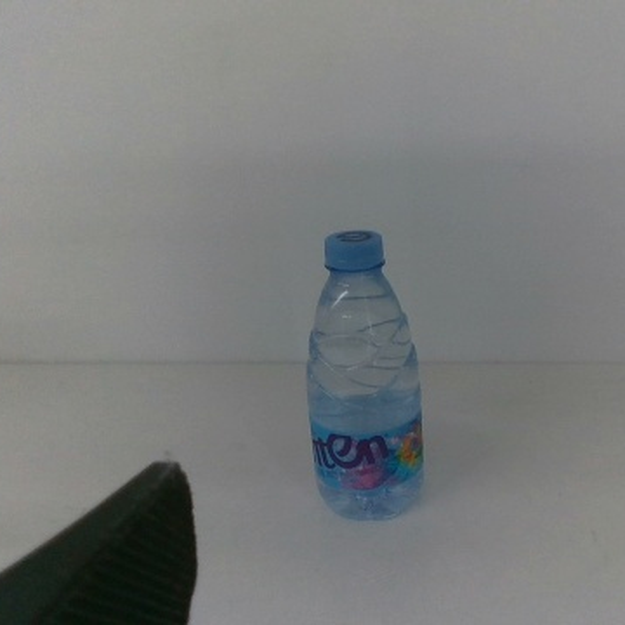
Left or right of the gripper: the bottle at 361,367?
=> left
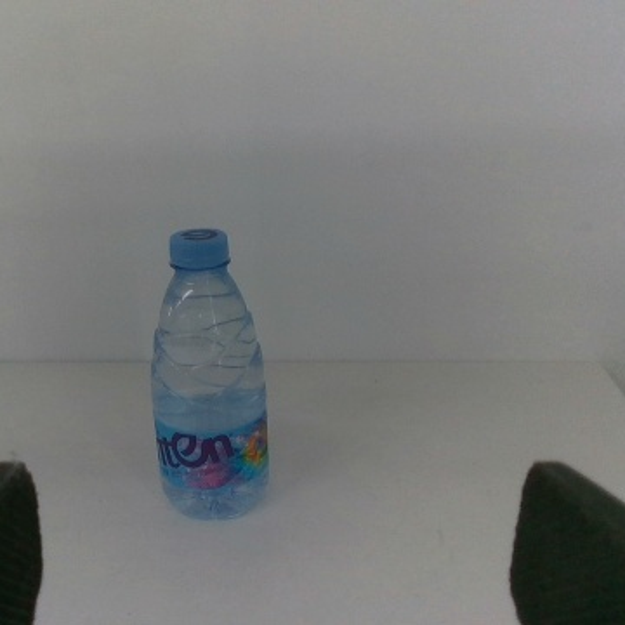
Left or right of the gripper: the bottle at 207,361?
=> left
